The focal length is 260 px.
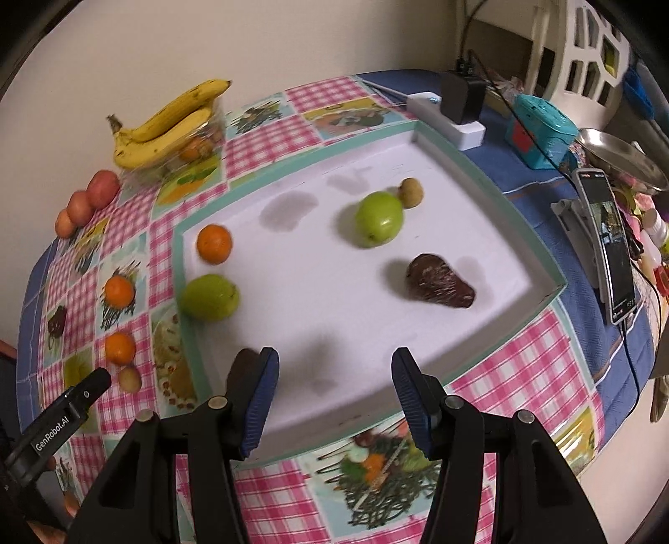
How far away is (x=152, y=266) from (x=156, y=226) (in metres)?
0.060

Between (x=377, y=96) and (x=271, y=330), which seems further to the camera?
(x=377, y=96)

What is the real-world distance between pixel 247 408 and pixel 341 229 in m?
0.180

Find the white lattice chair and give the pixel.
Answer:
(586, 59)

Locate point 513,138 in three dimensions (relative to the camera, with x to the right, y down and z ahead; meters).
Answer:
(0.250, -0.206, 0.244)

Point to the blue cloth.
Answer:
(575,307)

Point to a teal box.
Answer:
[540, 130]

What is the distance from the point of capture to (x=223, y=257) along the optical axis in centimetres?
22.0

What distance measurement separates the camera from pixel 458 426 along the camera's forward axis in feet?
0.199

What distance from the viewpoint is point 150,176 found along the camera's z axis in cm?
29.7

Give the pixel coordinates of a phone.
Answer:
(613, 247)

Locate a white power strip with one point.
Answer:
(466, 135)

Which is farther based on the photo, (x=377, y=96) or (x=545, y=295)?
(x=377, y=96)

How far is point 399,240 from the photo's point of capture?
0.213 m

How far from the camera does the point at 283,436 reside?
0.165 metres

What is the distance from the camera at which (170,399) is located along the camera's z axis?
186mm

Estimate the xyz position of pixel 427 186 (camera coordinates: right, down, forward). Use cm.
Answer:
(9.5, -10.2, 23.3)

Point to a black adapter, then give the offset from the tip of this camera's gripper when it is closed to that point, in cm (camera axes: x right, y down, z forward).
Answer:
(462, 101), offset (14.9, -25.2, 8.2)

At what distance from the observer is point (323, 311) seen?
0.198 meters

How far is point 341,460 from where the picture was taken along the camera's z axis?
0.505 feet

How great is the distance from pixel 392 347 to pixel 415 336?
0.063 feet

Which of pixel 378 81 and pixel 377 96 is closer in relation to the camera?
pixel 377 96

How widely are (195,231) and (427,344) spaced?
0.247 m
